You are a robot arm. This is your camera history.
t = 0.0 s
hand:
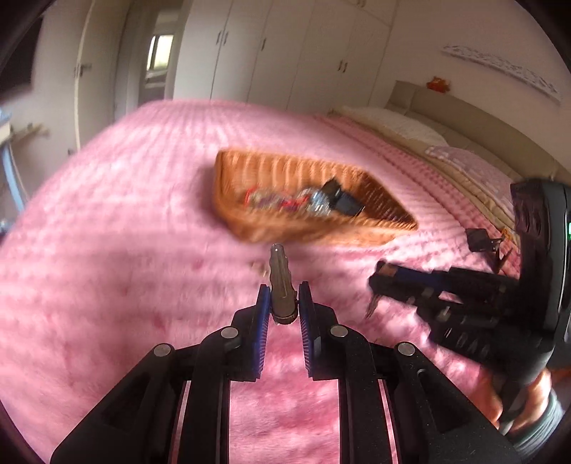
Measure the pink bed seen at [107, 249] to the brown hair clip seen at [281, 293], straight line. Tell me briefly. ~8.3 inches
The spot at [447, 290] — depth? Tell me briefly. Roughly 5.2 inches.
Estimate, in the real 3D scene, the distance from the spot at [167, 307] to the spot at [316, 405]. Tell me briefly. The distance is about 5.9 inches.
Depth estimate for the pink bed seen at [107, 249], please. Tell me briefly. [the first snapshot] I'd estimate 7.4 inches.
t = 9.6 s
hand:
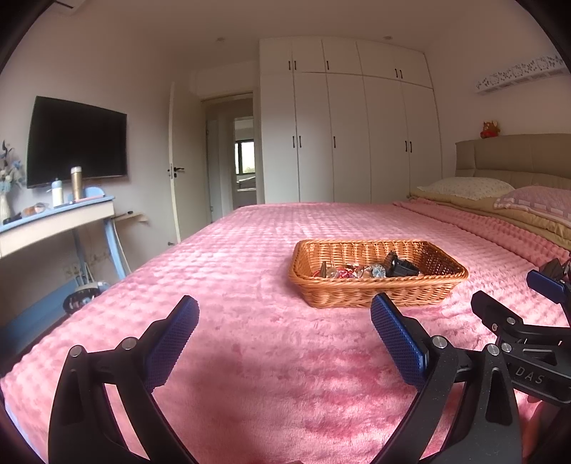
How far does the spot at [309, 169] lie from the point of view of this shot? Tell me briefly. Approximately 84.6 inches.
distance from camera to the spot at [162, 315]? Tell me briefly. 11.2 inches from the camera.
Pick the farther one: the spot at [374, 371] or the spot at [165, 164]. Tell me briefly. I think the spot at [165, 164].
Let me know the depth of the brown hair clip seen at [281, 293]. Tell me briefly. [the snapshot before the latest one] Its depth is about 4.7 inches.
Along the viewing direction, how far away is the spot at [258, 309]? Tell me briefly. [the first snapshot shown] It's about 3.8 inches away.
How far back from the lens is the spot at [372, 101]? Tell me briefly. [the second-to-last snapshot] Roughly 81.4 inches.
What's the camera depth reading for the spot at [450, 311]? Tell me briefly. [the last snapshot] Maybe 10.0 inches.
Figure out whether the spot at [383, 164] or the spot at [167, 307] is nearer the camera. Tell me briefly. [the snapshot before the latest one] The spot at [167, 307] is closer to the camera.
